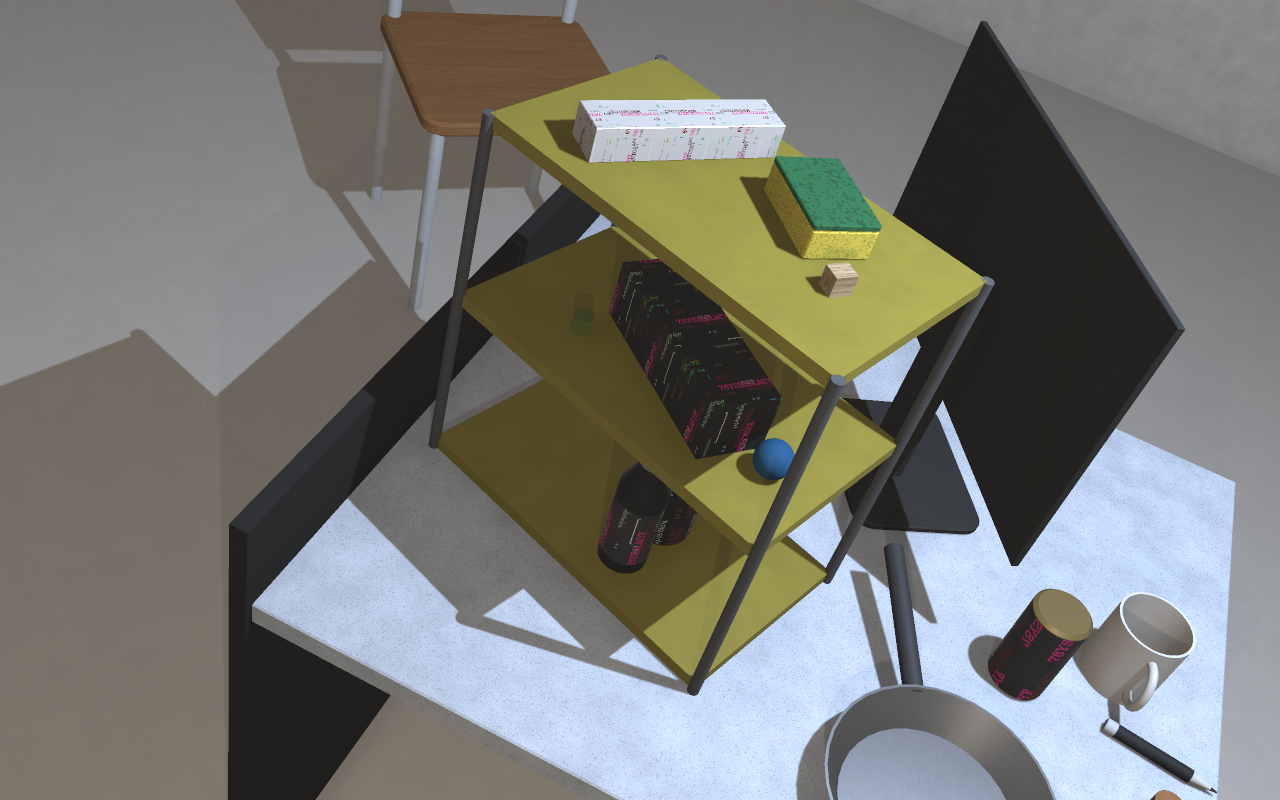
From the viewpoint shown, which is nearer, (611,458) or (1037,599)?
(1037,599)

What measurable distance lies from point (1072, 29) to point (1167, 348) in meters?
3.292

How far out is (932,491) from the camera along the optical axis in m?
1.537

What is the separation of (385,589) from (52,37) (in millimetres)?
2344

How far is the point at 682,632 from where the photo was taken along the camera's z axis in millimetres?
1287

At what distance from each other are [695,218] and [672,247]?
0.053 metres

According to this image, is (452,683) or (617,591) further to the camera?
(617,591)

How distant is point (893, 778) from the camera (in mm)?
1231

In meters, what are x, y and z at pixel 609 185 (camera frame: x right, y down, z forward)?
(-0.027, -0.188, 1.077)

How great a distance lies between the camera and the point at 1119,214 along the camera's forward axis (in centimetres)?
358.1

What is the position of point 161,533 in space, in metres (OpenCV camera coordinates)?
(-0.796, 0.222, 2.043)

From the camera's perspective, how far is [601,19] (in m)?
3.705

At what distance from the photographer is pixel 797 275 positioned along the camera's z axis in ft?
3.428

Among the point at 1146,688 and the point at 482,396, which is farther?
the point at 482,396

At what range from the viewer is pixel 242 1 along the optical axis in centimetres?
330.5

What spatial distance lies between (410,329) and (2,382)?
756mm

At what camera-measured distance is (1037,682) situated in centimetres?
131.7
